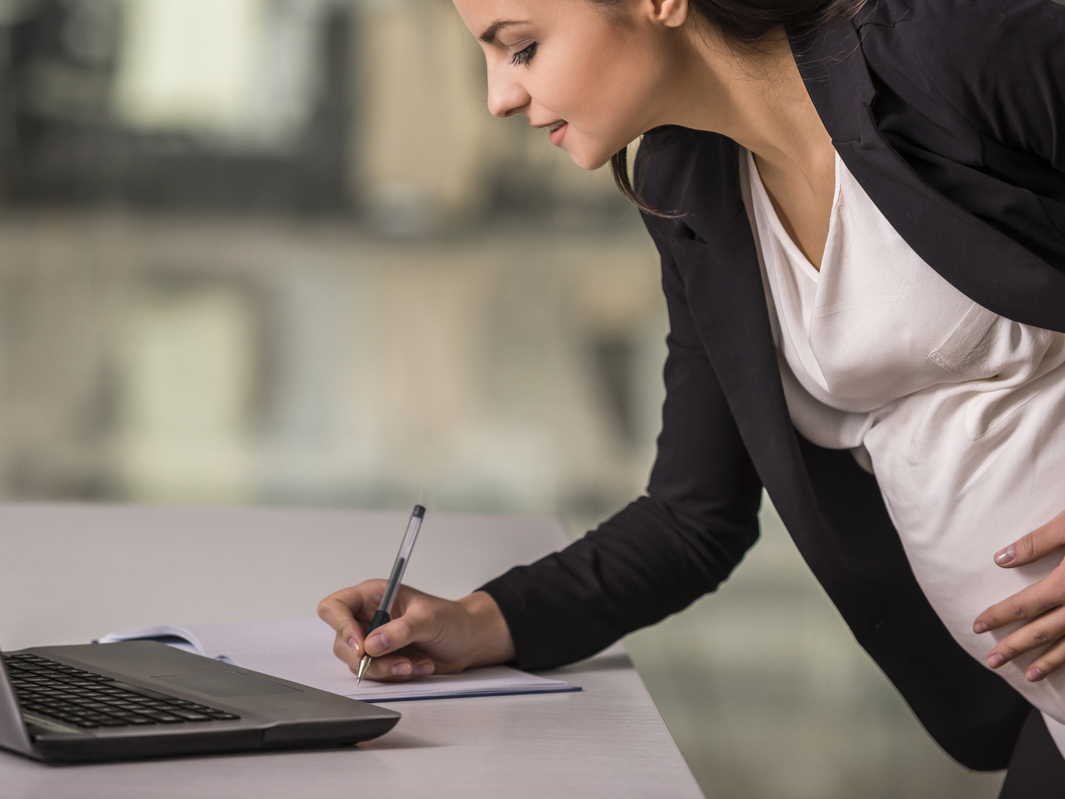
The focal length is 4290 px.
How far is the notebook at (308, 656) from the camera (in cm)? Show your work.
Endpoints: (98, 640), (577, 689)
Actual size ≈ 38.2 cm
Size in pixels = sqrt((577 - 98)^2 + (689 - 640)^2) = 481 px
Depth = focal length * actual size / size in pixels = 4290 * 38.2 / 481 = 340.7 cm
